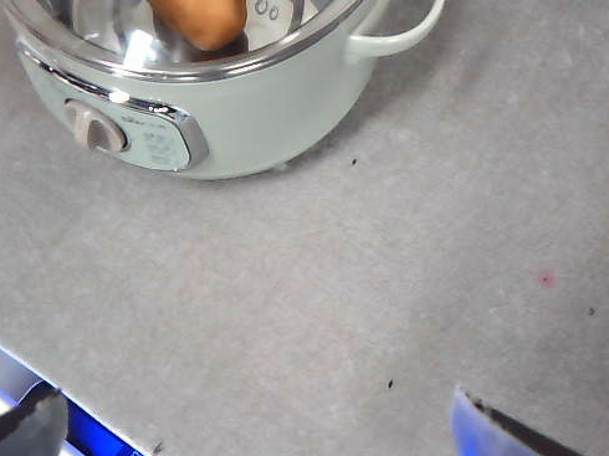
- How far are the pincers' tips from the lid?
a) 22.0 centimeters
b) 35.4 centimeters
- b) 35.4 centimeters
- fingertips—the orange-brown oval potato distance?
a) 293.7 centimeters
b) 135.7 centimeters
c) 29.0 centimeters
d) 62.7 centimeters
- c) 29.0 centimeters
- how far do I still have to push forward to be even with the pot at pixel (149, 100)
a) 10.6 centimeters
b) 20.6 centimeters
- b) 20.6 centimeters
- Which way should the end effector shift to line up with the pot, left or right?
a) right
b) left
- b) left
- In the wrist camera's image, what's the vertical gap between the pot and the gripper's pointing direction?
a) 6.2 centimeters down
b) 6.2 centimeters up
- b) 6.2 centimeters up
